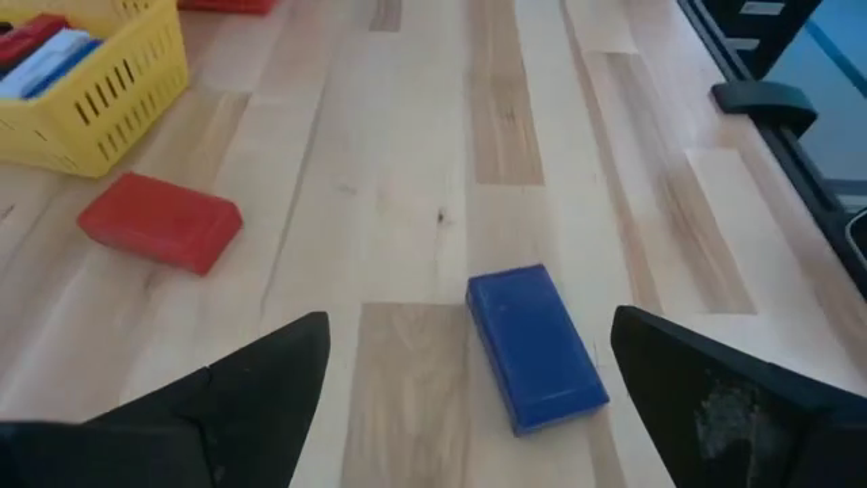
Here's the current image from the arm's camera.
Q: What's the real length of the blue plastic block seen at x=549, y=381, longest dimension?
A: Roughly 0.060m
Q: the blue plastic block seen at x=549, y=381, width
A: Roughly 0.035m
Q: How long is the red block seen at x=155, y=218, as best you can tell?
A: Roughly 0.063m
